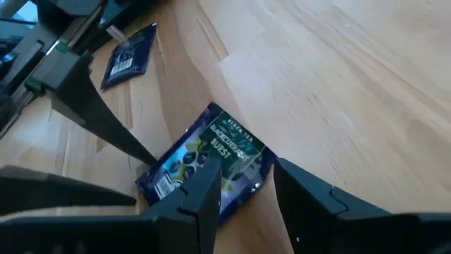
<question>do i go right to grab the dark sachet at <216, 137>? Write 1 for yes and 0 for no.</question>
<answer>0</answer>
<question>How far must you still advance to be level with the dark sachet at <216, 137>? Reply in plain English.</question>
<answer>2.9 centimeters.</answer>
<question>Vertical offset of the dark sachet at <216, 137> w.r.t. gripper axis, tool frame. Reply in plain English.</question>
<answer>Roughly 0.3 centimeters up.</answer>
